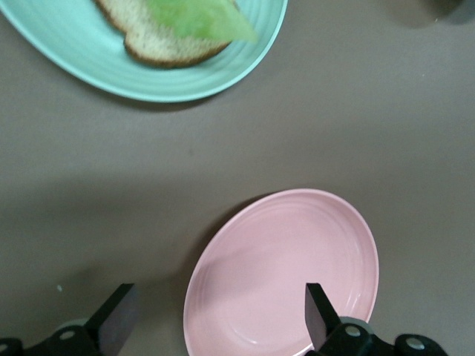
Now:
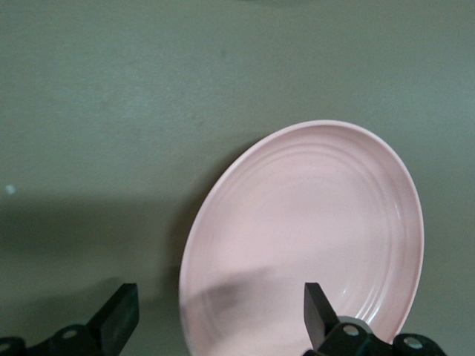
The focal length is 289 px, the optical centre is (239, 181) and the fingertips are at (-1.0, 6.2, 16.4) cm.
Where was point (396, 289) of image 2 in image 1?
[362, 292]
